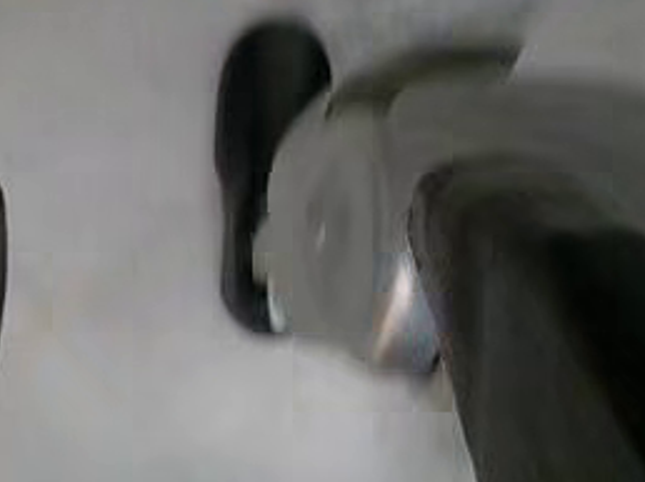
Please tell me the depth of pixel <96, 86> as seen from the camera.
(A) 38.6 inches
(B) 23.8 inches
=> (B)
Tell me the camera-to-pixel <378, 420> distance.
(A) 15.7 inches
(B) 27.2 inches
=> (B)
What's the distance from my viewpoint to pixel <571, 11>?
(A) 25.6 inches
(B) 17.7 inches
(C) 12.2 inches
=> (A)
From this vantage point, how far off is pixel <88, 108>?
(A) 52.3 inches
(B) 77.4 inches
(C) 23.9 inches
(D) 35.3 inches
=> (C)
